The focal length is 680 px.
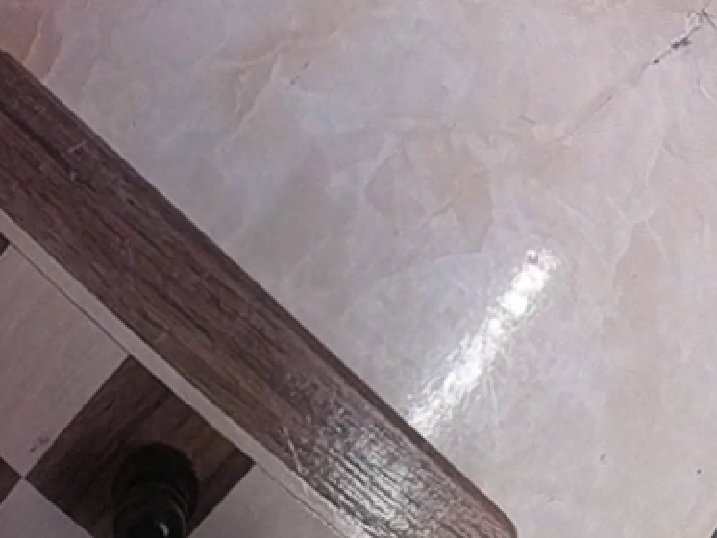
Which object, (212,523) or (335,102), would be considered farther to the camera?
(335,102)

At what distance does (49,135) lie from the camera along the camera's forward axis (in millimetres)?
110

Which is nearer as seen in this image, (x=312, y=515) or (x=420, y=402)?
(x=312, y=515)

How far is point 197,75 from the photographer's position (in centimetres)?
14.2

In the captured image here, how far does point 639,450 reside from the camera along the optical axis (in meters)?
0.163

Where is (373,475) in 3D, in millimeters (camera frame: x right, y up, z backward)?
(3, -38, -122)

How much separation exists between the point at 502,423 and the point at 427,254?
0.043 meters

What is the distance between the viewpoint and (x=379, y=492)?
12.2 centimetres

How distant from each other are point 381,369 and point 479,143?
5.7 centimetres

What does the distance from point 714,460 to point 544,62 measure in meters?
0.117

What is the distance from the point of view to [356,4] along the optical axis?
0.494 feet

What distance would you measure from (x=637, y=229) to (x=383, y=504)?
96mm

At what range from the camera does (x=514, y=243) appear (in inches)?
6.17

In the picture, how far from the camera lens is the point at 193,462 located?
114mm

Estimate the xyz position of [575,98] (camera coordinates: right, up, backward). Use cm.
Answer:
(5.5, 4.3, -16.2)

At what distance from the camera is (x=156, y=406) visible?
113 millimetres

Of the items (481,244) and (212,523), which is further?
(481,244)
